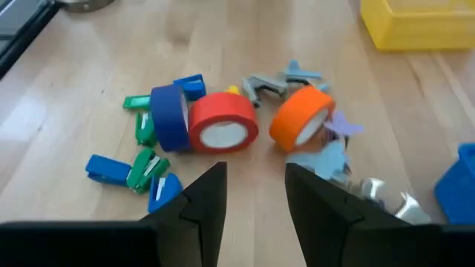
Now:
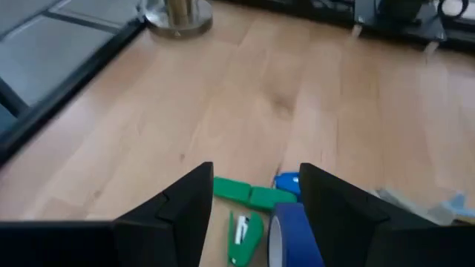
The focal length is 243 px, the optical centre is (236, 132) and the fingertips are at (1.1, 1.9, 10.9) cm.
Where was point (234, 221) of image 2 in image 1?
[141, 117]
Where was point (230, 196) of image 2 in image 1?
[137, 105]
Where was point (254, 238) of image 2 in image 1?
[153, 122]
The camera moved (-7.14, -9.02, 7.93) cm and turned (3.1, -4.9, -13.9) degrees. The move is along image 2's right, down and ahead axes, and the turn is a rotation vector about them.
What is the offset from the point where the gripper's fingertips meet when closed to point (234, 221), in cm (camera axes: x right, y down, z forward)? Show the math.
Same point in image 1: (141, 117)
Lens distortion: small
With the camera's turn undone = (141, 117) rotated by (-3.1, 4.9, 13.9) degrees = (169, 111)
Parallax in y = 111 - 221 = -110 px
Pixels from centre = 111 - 132 = -21 px
Depth = (focal length * move down - pixels from centre * move ahead) / parallax = (243 * (-9.02) - (-21) * 7.93) / (-110) = (-2191.86 - (-166.53)) / (-110) = -2025.33 / (-110) = 18.4 cm
Right of the camera = (x - centre x) * depth / focal length = (234 - 236) * 18.4 / 243 = -0.2 cm
Down from the camera = (y - centre y) * depth / focal length = (221 - 132) * 18.4 / 243 = 6.7 cm
Offset = (right, down, depth) - fingertips = (-0.2, 6.7, 18.4) - (1.1, 1.9, 10.9) = (-1.3, 4.8, 7.5) cm
Is that point where the fingertips would close? no
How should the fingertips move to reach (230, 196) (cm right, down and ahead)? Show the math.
Same point in image 1: (137, 105)
Lens distortion: small
With the camera's turn undone = (137, 105) rotated by (-3.1, 4.9, 13.9) degrees = (168, 99)
Parallax in y = 99 - 196 = -97 px
Pixels from centre = 99 - 132 = -33 px
Depth = (focal length * move down - pixels from centre * move ahead) / parallax = (243 * (-9.02) - (-33) * 7.93) / (-97) = (-2191.86 - (-261.69)) / (-97) = -1930.17 / (-97) = 19.9 cm
Right of the camera = (x - centre x) * depth / focal length = (230 - 236) * 19.9 / 243 = -0.5 cm
Down from the camera = (y - centre y) * depth / focal length = (196 - 132) * 19.9 / 243 = 5.2 cm
Offset = (right, down, depth) - fingertips = (-0.5, 5.2, 19.9) - (1.1, 1.9, 10.9) = (-1.6, 3.3, 9.0) cm
Is that point where the fingertips would close? no
